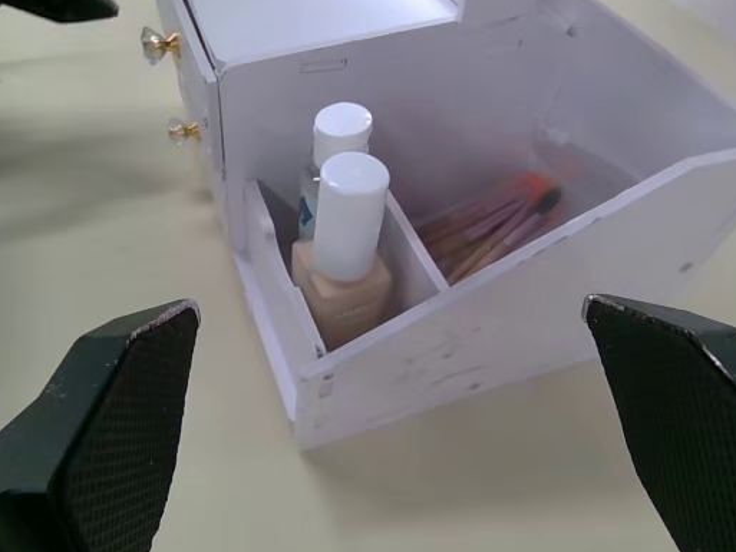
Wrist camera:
Which sits closer to the camera, the surface at (687, 241) or the surface at (345, 188), in this frame?
the surface at (345, 188)
Of the surface at (497, 52) and the surface at (403, 363), which one is farther from the camera?
Looks like the surface at (497, 52).
depth from camera for the surface at (708, 334)
The depth is 0.076 m.
camera to the surface at (270, 357) distance pls
Estimated at 0.272 m.
Compute the depth of the surface at (287, 281) in camera coordinates.
It's about 0.235 m away.
